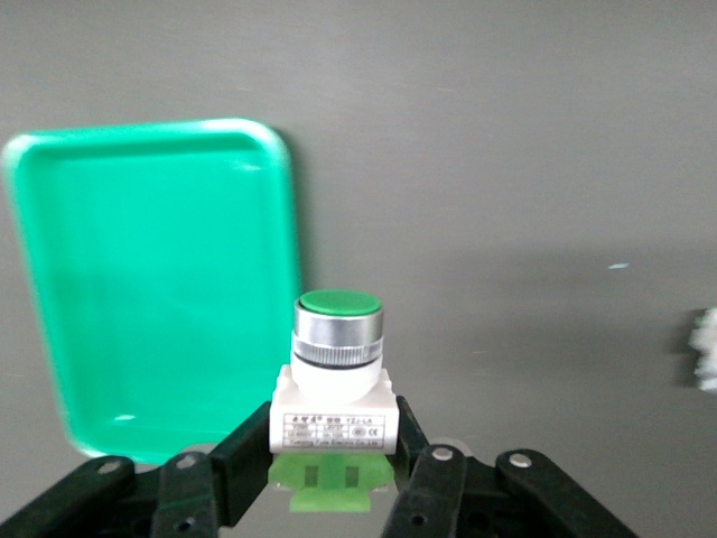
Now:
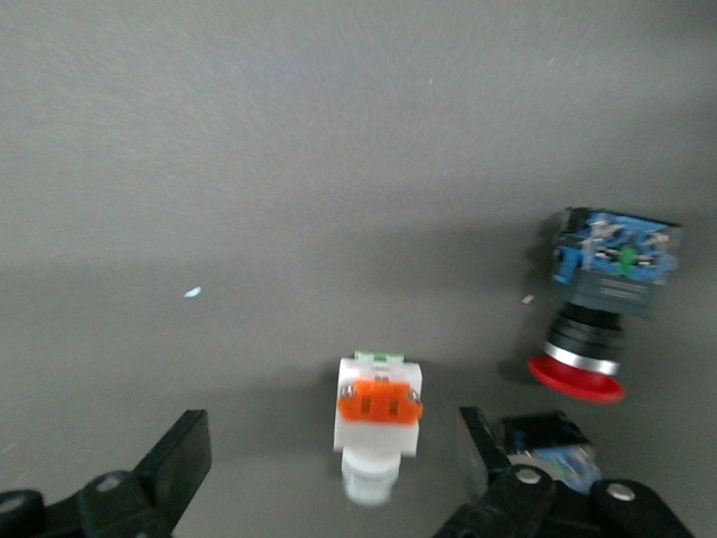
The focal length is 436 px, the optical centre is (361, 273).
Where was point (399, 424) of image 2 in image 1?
out of view
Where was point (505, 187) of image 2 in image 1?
out of view
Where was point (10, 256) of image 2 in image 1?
[510, 242]
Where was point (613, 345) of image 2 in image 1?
out of view
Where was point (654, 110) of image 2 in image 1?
out of view
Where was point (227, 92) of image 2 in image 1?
[664, 155]
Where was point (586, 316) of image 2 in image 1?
out of view
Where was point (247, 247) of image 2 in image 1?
[655, 242]
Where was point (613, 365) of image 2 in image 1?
out of view
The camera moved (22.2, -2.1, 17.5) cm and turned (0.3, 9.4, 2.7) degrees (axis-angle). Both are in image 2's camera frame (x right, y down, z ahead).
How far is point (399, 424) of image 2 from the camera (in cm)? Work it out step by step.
Same point in image 1: out of view, so can't triangulate
Estimated depth ≈ 18.4 cm
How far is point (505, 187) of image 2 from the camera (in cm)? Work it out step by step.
Same point in image 1: out of view, so can't triangulate
Estimated depth ≈ 18.9 cm
